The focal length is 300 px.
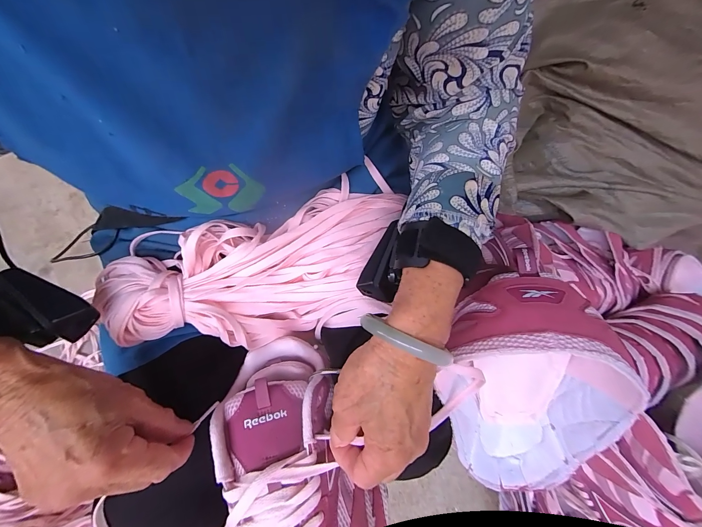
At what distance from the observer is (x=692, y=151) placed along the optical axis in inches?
21.75

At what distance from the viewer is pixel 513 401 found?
31.7 centimetres

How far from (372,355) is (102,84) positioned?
8.09 inches

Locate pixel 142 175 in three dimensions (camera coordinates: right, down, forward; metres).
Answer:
(-0.146, -0.062, 0.208)

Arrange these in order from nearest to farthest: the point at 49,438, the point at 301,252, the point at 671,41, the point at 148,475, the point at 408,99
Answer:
1. the point at 49,438
2. the point at 148,475
3. the point at 408,99
4. the point at 301,252
5. the point at 671,41

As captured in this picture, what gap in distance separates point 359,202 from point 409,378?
0.583 feet

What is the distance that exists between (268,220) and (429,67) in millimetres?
192

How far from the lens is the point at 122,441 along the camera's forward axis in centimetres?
19.4

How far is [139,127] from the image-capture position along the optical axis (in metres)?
0.172

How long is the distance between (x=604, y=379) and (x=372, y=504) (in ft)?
0.756

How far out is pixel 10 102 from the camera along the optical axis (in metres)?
0.155

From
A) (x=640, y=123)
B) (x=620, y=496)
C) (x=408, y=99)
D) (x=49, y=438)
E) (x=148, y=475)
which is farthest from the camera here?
(x=640, y=123)

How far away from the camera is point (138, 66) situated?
147mm

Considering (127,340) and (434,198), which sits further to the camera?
(127,340)

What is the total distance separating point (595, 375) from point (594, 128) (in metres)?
0.548

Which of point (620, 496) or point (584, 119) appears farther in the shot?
point (584, 119)

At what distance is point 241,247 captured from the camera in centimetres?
27.9

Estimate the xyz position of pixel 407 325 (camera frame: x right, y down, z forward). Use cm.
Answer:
(3.5, 3.8, 18.3)

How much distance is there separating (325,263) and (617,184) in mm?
619

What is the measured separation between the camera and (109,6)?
0.125m

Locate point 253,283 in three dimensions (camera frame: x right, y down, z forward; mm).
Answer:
(-94, 19, 287)

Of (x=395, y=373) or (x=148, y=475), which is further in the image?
(x=148, y=475)

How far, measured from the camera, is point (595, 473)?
0.445 m
